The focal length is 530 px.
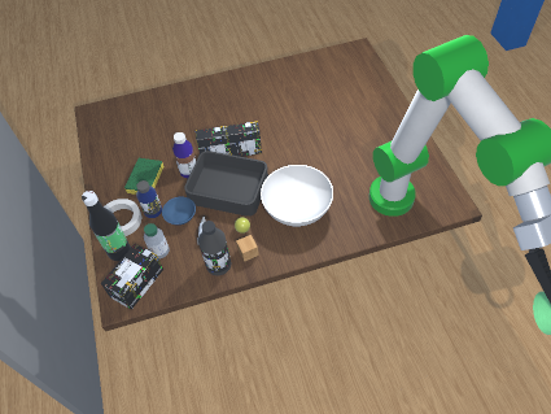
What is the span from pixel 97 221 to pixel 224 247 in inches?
11.55

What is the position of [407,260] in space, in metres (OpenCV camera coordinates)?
(0.522, 0.210, 2.080)

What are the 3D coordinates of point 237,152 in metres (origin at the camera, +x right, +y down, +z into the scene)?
(-0.106, -0.153, 1.499)

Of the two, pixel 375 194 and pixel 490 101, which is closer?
pixel 490 101

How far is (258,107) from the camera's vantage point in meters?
1.63

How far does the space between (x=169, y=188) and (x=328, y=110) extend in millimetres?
533

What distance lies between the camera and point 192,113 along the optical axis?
5.338ft

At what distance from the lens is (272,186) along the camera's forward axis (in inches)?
55.10

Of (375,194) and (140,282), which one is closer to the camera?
(140,282)

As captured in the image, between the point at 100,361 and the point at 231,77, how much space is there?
1104 millimetres

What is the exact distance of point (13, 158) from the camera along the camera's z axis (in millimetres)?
1615

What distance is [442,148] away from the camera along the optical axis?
2.41 metres

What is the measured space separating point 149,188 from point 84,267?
3.025 feet

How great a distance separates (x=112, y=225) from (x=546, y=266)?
905 millimetres

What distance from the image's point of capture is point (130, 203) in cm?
140.6

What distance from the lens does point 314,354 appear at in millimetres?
1872

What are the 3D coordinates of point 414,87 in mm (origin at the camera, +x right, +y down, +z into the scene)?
(691, -594, 2652)

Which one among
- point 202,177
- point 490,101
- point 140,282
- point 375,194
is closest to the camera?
point 490,101

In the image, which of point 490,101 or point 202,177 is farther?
point 202,177

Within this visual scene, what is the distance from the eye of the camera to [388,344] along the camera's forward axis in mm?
1882

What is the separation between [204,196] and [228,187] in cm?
9.8

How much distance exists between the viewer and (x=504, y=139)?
89.7cm

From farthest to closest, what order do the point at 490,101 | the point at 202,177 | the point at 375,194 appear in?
the point at 202,177 → the point at 375,194 → the point at 490,101
